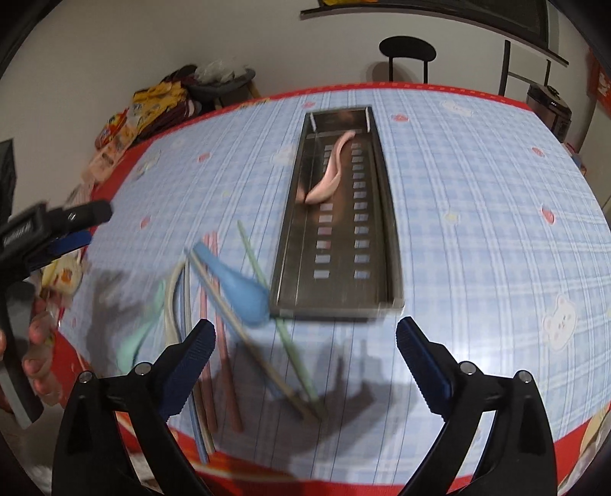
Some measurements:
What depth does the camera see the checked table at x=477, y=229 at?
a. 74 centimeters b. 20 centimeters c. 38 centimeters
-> b.
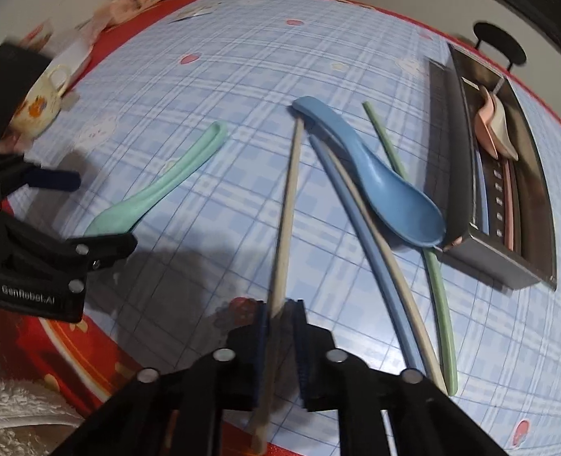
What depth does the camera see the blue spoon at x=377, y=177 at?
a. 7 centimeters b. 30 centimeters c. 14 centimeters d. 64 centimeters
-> c.
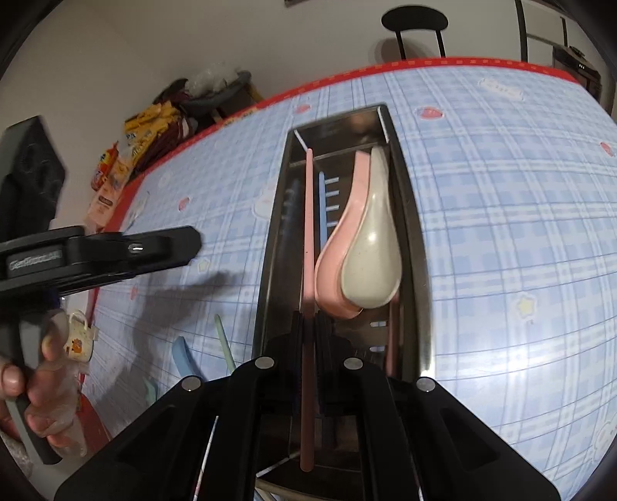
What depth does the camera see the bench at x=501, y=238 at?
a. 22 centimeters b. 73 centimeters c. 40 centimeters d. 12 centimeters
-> d.
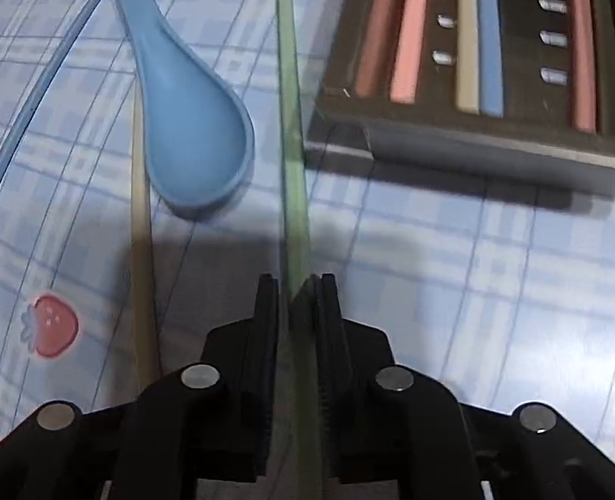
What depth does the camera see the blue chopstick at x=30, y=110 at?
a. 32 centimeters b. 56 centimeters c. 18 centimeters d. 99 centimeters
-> c.
